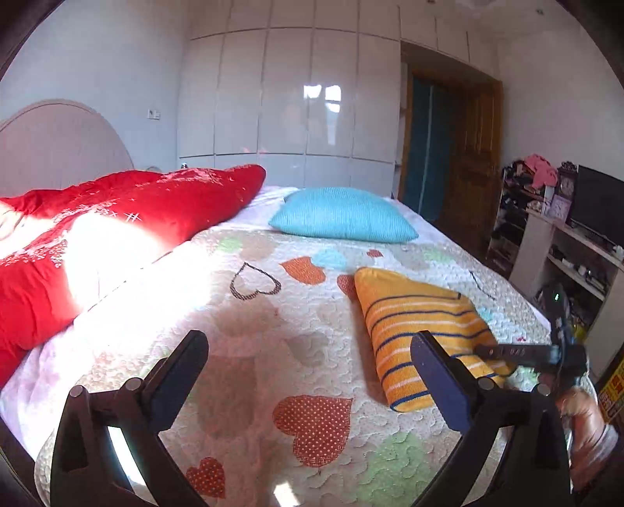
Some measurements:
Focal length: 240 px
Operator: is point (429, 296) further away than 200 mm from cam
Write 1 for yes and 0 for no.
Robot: 1
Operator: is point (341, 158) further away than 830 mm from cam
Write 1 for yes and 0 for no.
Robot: 1
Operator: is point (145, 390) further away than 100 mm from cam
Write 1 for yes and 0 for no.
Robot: 0
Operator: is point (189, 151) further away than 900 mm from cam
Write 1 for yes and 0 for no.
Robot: 1
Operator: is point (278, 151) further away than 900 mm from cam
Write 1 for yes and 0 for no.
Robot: 1
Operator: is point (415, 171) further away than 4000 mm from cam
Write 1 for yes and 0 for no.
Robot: 0
